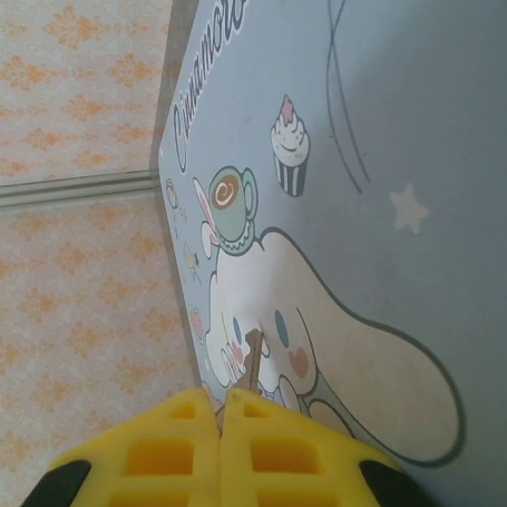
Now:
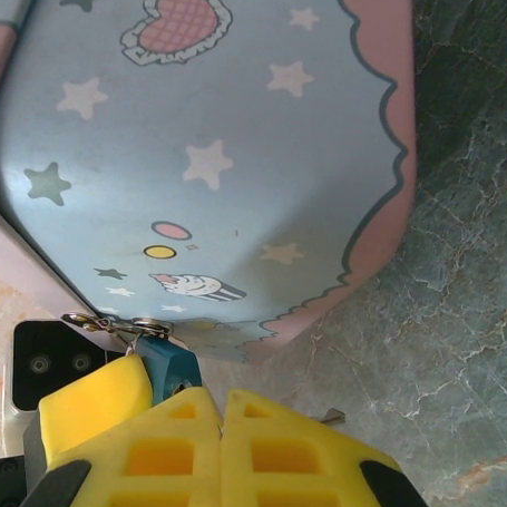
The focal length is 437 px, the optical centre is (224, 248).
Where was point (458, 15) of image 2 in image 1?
out of view
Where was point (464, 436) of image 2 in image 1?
out of view
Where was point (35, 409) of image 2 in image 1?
out of view
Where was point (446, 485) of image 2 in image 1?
out of view
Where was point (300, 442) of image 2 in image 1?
on the gripper
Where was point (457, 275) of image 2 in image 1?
out of view
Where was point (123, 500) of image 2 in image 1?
on the gripper
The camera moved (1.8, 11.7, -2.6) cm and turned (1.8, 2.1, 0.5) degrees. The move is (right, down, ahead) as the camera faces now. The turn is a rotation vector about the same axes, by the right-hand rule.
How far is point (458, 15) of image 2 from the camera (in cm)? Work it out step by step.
In image 1: out of view, so can't triangulate
Estimated depth ≈ 13.1 cm
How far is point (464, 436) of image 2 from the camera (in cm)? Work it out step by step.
In image 1: out of view, so can't triangulate
Estimated depth ≈ 15.6 cm
